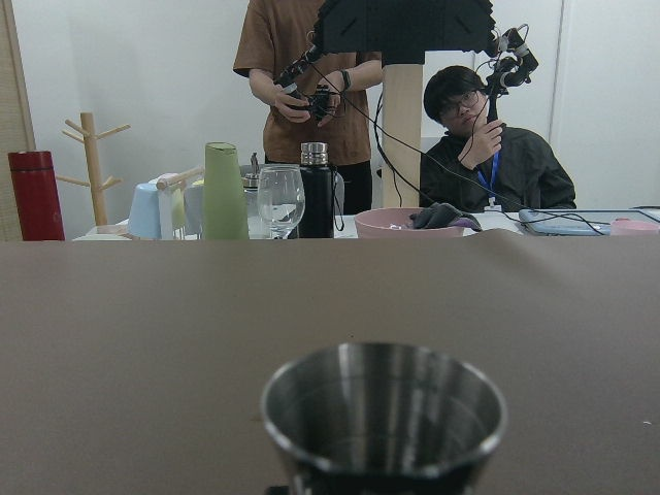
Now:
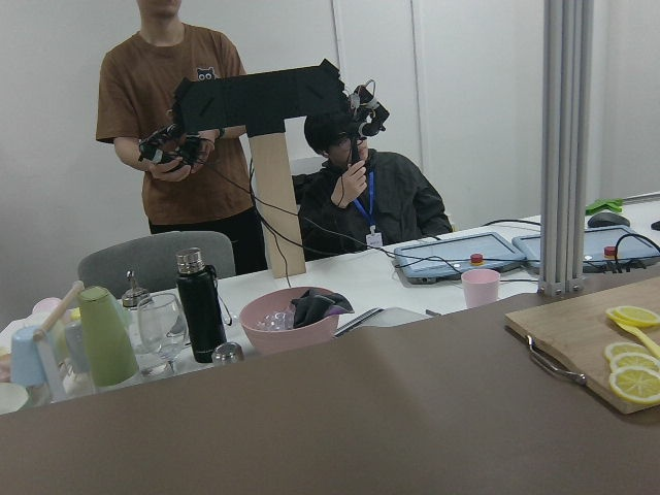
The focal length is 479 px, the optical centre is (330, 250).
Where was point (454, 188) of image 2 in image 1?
[578, 195]
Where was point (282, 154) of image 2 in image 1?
[416, 88]
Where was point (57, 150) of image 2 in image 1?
[190, 96]
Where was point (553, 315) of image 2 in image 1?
out of view
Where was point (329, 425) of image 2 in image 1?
[462, 284]
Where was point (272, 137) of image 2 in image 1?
[409, 68]
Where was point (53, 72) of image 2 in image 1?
[200, 22]
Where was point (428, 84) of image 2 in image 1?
[568, 78]
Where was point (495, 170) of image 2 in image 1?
[629, 183]
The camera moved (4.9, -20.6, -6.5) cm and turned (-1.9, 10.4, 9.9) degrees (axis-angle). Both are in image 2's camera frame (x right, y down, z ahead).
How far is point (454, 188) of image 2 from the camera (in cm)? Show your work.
Match in image 1: (578, 195)
Lens distortion: small
Corrected for the turn = (578, 195) rotated by (1.9, -10.4, -9.9) degrees = (464, 151)
Disparity in y = 151 - 188 = -37 px
Pixels from centre = 151 - 250 = -99 px
Depth = (focal length * move down - pixels from centre * move ahead) / disparity = (479 * (-20.6) - (-99) * (-6.5)) / (-37) = (-9867.4 - 643.5) / (-37) = -10510.9 / (-37) = 284.1 cm
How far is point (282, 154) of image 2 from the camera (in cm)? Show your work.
Match in image 1: (416, 88)
Lens distortion: small
Corrected for the turn = (416, 88) rotated by (1.9, -10.4, -9.9) degrees = (299, 67)
Disparity in y = 67 - 154 = -87 px
Pixels from centre = 67 - 250 = -183 px
Depth = (focal length * move down - pixels from centre * move ahead) / disparity = (479 * (-20.6) - (-183) * (-6.5)) / (-87) = (-9867.4 - 1189.5) / (-87) = -11056.9 / (-87) = 127.1 cm
